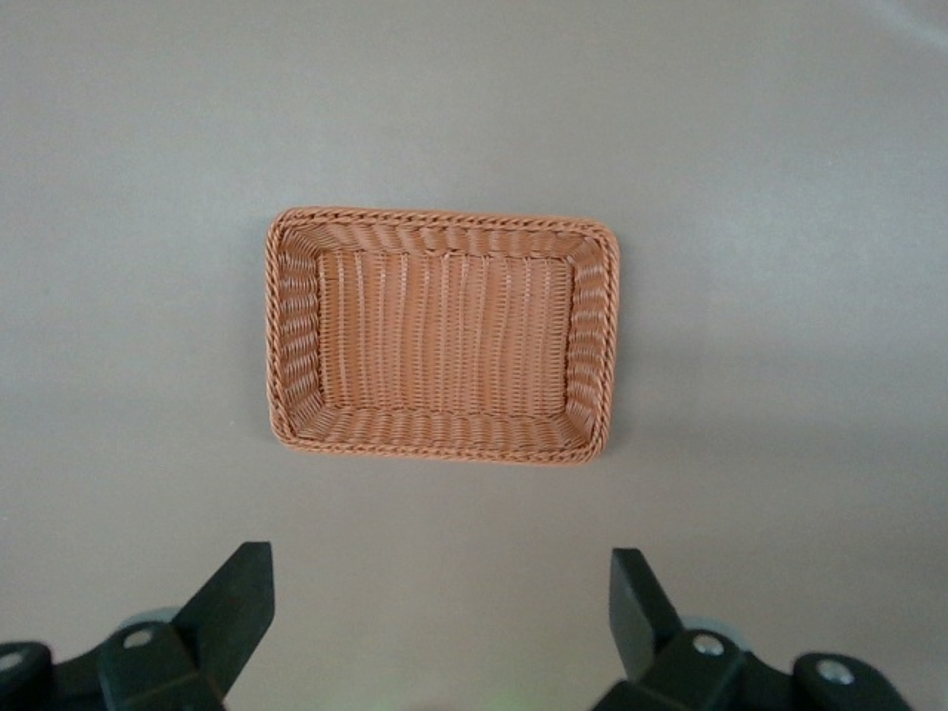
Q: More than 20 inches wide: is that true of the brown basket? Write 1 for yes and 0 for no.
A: 0
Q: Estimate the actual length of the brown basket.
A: about 13.6 inches
